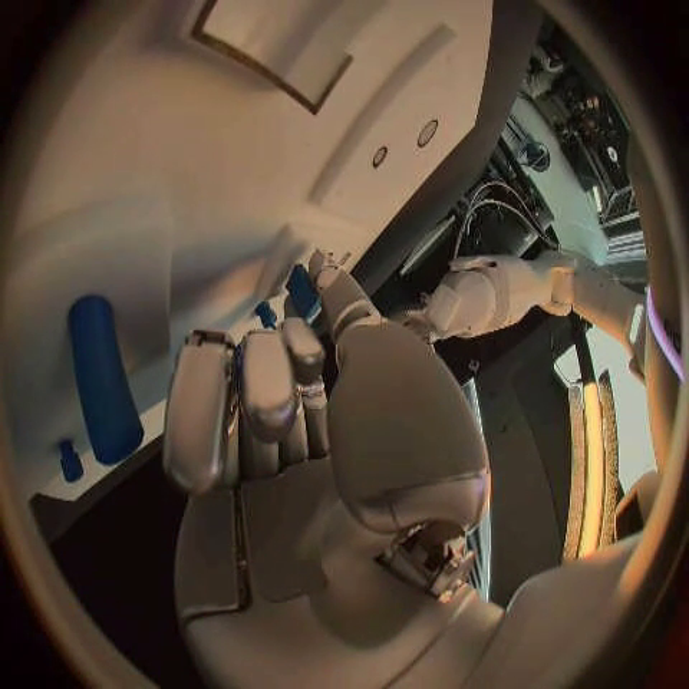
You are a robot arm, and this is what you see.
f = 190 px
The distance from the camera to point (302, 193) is 9 centimeters.
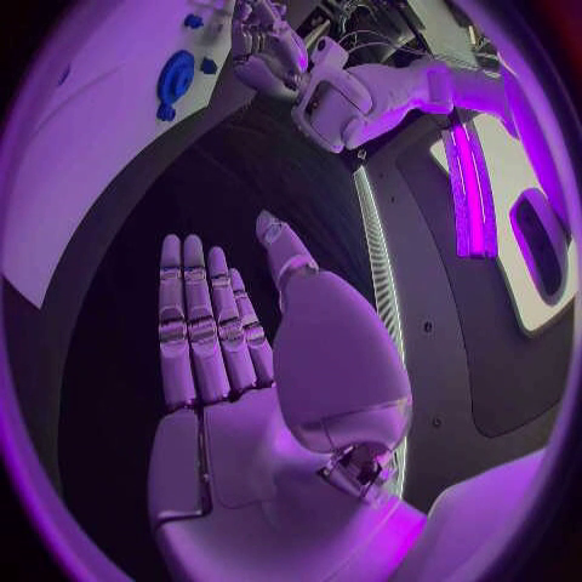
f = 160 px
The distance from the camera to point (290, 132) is 141 centimeters.
